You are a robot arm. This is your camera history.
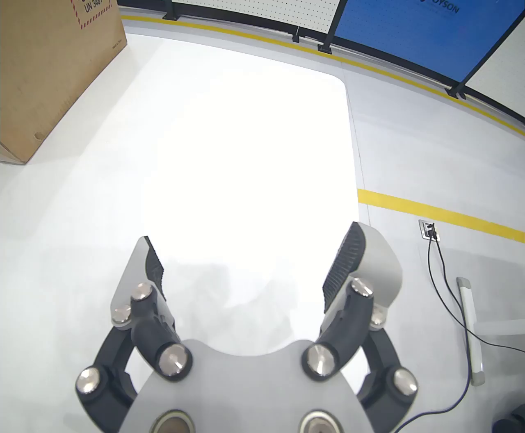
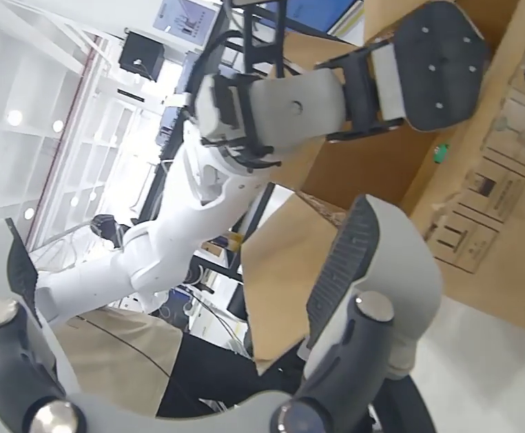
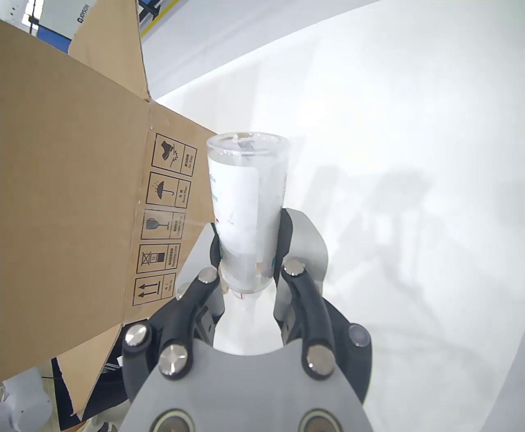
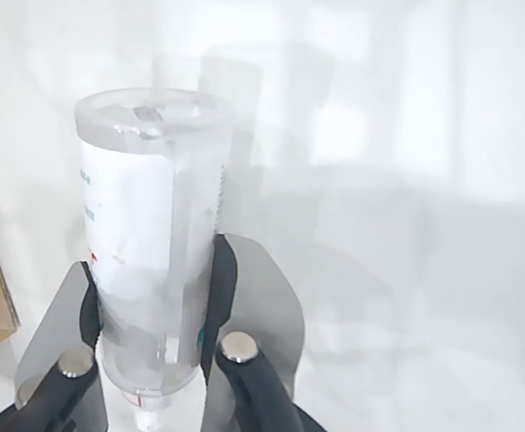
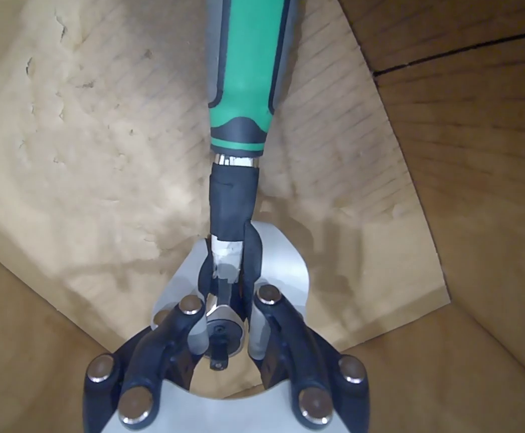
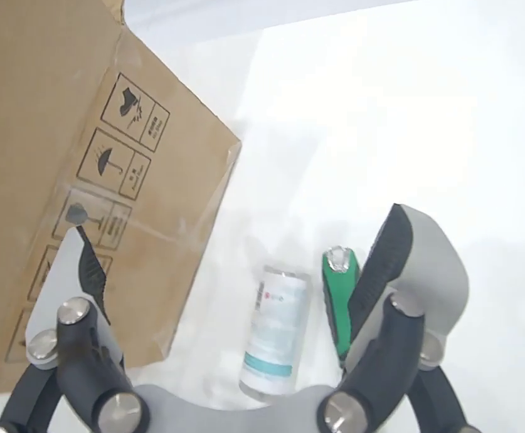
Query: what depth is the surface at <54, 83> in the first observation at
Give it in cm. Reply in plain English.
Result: The camera is 21.9 cm from the surface at <54, 83> in the first observation.
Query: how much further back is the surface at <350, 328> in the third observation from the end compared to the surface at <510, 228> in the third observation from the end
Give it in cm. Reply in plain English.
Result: About 2.9 cm further away.
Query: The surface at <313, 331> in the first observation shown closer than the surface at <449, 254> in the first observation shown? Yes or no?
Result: Yes
